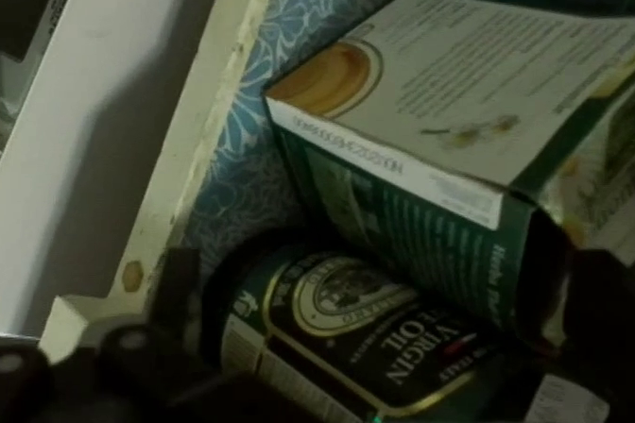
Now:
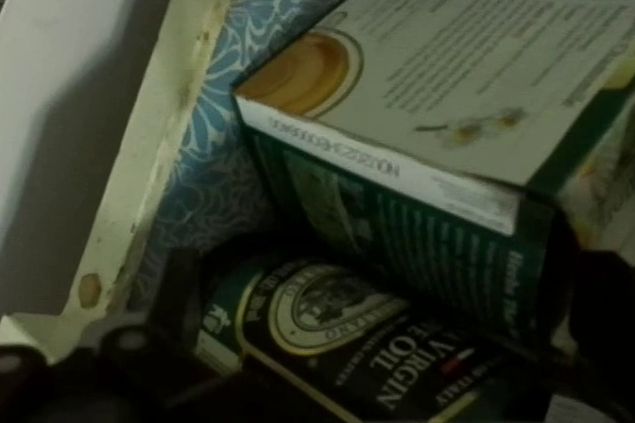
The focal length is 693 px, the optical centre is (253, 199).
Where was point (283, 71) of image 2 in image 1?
[309, 75]
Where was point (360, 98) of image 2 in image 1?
[375, 103]
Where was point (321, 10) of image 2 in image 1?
[347, 24]
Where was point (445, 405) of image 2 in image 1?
[447, 381]
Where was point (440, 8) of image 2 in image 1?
[459, 23]
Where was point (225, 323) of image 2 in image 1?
[253, 307]
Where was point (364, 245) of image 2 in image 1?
[373, 238]
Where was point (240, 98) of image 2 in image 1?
[269, 100]
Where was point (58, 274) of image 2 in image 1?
[102, 265]
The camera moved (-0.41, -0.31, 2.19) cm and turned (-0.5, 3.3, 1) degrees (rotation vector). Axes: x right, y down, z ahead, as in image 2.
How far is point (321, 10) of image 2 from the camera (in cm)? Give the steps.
Match in image 1: (347, 24)
Lens distortion: small
With the camera's turn undone = (347, 24) rotated by (0.5, -3.3, -1) degrees = (304, 17)
Disparity in x = 304 - 321 = -17 px
Pixels from centre = 304 - 253 = 51 px
Depth = (focal length * move right - pixels from centre * move ahead) / disparity = (693 * (-0.41) - 51 * 2.19) / (-17) = (-284.13 - 111.69) / (-17) = -395.82 / (-17) = 23.3 cm
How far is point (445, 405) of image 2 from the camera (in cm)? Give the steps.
Match in image 1: (447, 381)
Lens distortion: small
With the camera's turn undone = (447, 381) rotated by (0.5, -3.3, -1) degrees = (407, 369)
Disparity in x = 407 - 445 = -38 px
Pixels from centre = 407 - 253 = 154 px
Depth = (focal length * move right - pixels from centre * move ahead) / disparity = (693 * (-0.41) - 154 * 2.19) / (-38) = (-284.13 - 337.26) / (-38) = -621.39 / (-38) = 16.4 cm
